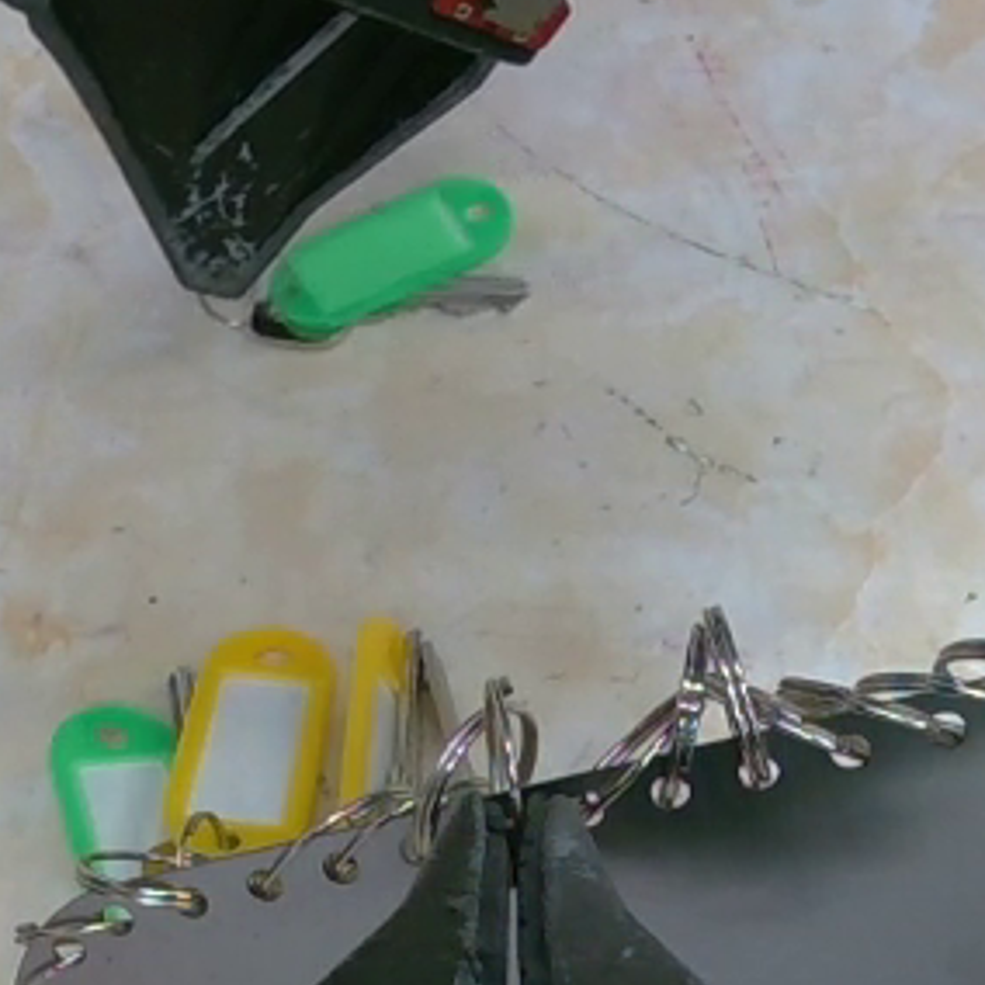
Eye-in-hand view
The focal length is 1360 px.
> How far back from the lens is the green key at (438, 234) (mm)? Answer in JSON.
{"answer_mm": 256}
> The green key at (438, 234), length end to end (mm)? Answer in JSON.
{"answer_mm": 50}
